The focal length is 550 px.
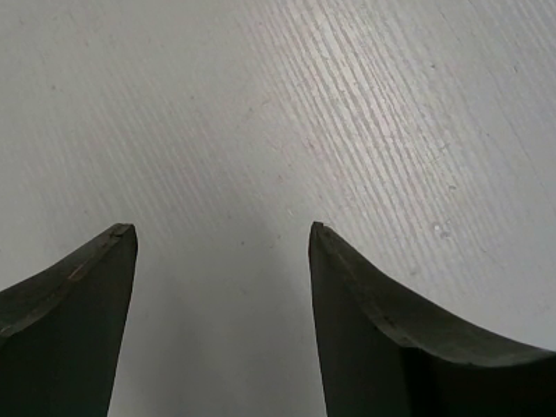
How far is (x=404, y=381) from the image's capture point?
0.220ft

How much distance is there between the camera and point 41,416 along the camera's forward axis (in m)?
0.082

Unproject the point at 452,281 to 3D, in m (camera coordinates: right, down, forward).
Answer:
(0.081, 0.034, 0.262)

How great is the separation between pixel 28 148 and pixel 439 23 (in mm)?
211

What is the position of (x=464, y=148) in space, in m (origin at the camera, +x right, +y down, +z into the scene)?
(0.087, -0.028, 0.259)

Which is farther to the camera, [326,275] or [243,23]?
[243,23]

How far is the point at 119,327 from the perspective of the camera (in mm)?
132

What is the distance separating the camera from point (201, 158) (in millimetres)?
265

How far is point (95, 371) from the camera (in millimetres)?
113

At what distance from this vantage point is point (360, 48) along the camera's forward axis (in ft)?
0.851

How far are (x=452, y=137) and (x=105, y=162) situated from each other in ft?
0.552

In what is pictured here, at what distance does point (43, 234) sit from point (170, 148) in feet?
0.258

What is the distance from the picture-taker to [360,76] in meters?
0.260

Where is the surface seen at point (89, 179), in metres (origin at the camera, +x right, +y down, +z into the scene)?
(-0.094, -0.015, 0.268)

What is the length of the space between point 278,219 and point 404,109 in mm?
80

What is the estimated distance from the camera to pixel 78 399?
10.1 centimetres

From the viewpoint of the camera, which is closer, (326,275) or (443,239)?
(326,275)

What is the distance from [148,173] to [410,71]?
135 millimetres

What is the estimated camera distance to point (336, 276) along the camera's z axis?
0.111 meters

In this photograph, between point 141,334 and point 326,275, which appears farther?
point 141,334

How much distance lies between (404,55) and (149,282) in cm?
16.5
